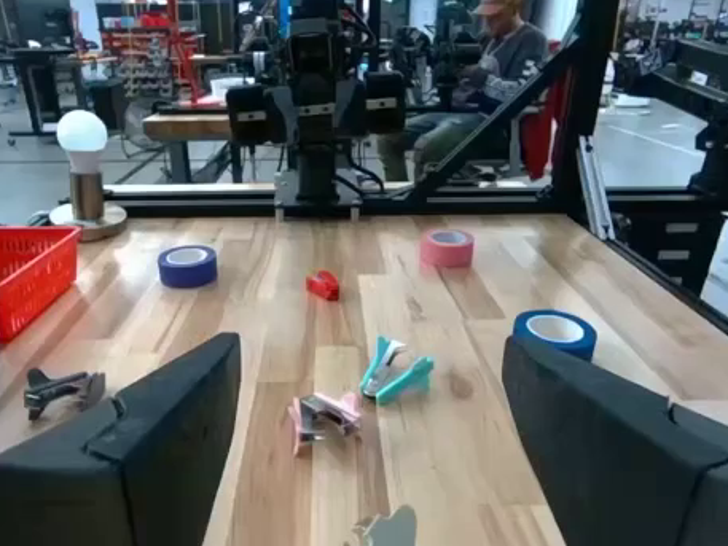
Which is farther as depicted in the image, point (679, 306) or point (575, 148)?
point (575, 148)

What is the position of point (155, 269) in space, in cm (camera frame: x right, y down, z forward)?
(-23.7, -0.4, 57.1)

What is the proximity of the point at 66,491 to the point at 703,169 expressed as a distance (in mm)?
899

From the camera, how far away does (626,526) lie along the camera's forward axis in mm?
73

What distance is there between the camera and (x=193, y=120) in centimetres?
146.5

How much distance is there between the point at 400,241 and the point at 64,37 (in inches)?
164.90

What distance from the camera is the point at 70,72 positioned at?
4.023 meters

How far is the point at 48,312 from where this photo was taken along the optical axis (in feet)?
1.554

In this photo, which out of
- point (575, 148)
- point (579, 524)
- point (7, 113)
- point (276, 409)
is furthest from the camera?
point (7, 113)

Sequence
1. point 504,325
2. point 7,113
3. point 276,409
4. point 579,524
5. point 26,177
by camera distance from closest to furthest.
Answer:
point 579,524, point 276,409, point 504,325, point 26,177, point 7,113

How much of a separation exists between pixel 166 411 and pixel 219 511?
9.75 inches

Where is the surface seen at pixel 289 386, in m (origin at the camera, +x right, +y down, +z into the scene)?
(-0.057, 0.086, 0.387)

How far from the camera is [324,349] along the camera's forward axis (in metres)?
0.435

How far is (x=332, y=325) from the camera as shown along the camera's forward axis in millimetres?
471

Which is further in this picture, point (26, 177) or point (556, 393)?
point (26, 177)

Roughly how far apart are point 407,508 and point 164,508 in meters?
0.230

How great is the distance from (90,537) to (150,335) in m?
0.431

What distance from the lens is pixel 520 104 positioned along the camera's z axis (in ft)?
2.355

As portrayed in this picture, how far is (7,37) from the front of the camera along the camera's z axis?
155.59 inches

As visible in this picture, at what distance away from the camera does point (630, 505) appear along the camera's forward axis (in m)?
0.072

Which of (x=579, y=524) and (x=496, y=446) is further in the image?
(x=496, y=446)

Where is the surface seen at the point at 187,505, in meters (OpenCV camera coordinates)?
(-0.027, 0.035, 0.076)

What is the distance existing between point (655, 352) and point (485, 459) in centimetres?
21.0
